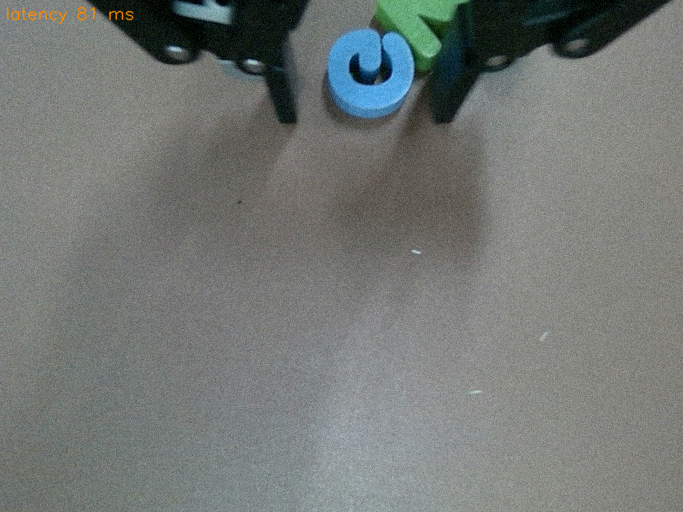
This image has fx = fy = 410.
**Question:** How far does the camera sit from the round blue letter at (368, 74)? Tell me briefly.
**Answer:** Estimated at 14.8 cm.

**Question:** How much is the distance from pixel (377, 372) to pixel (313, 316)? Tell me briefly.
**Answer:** 2.9 cm or so.

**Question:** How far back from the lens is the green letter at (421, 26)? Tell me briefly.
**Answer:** Depth: 14.9 cm.

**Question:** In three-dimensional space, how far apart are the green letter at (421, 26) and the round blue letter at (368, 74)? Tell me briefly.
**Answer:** 2.6 cm

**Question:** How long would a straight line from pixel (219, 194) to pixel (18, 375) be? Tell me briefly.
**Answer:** About 9.2 cm apart.

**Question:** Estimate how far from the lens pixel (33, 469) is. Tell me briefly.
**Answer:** Roughly 13.7 cm.

